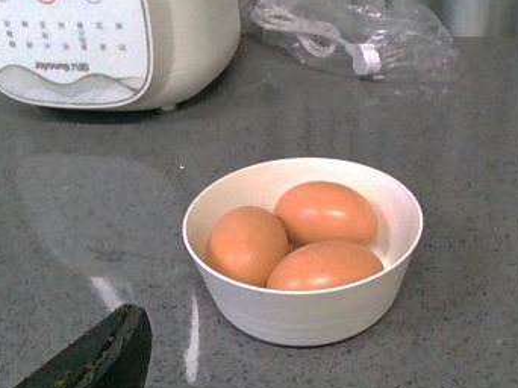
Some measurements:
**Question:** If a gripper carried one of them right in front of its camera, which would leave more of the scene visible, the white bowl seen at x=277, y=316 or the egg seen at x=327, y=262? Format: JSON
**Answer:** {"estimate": "the egg"}

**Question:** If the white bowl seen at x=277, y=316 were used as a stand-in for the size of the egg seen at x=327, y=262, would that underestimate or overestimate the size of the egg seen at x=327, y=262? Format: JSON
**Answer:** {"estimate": "overestimate"}

